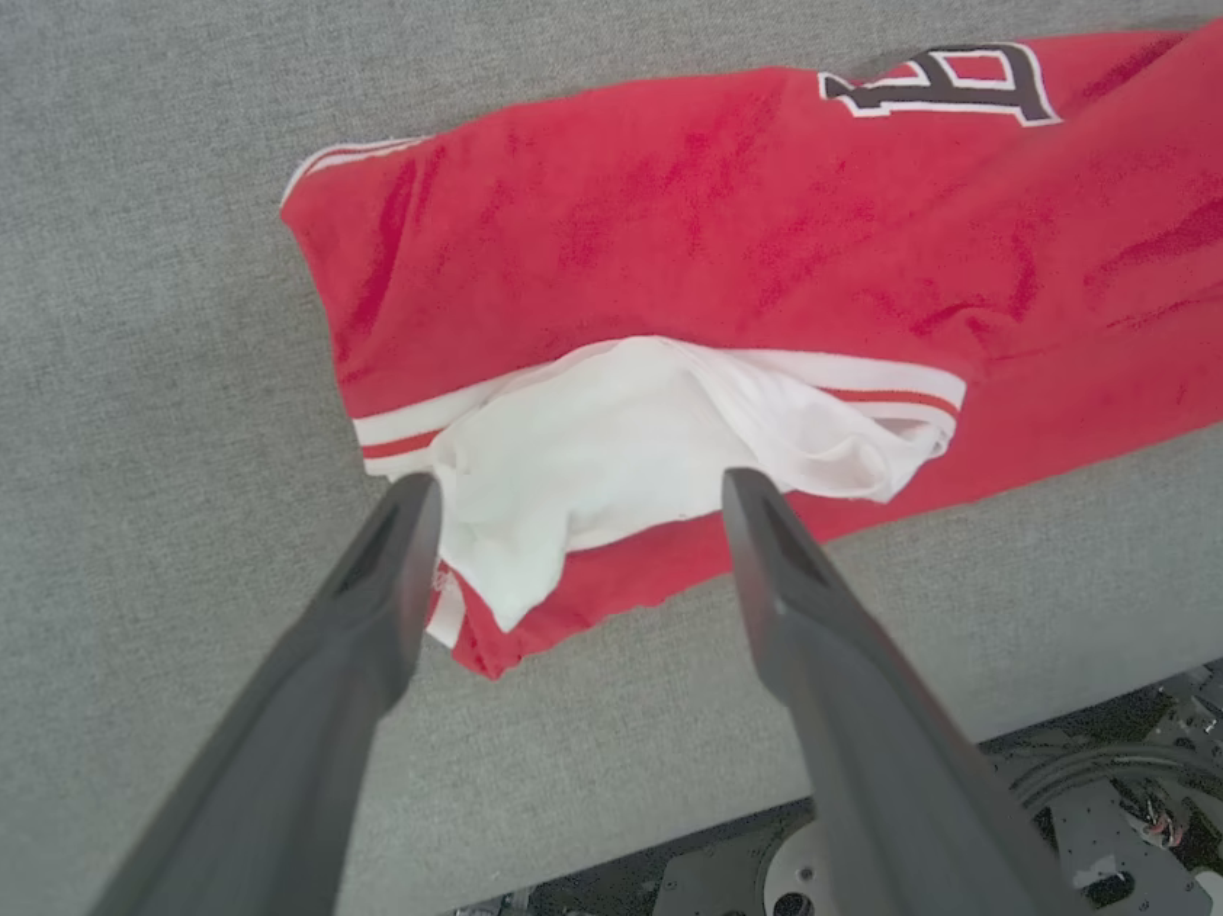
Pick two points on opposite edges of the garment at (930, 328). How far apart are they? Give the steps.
Actual size ≈ 12.6 cm
Edge pixels: (899, 67), (951, 503)
Apparent size = √((951 − 899)² + (503 − 67)²) = 439 px
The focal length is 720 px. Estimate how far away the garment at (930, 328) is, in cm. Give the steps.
Depth = focal length × actual size ÷ apparent size = 720 × 12.6 ÷ 439 = 20.7 cm
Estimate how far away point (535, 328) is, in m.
0.176
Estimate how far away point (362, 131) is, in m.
0.193
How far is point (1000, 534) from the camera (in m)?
0.231
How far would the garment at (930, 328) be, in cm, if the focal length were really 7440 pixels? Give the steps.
Depth = focal length × actual size ÷ apparent size = 7440 × 12.6 ÷ 439 = 213.5 cm
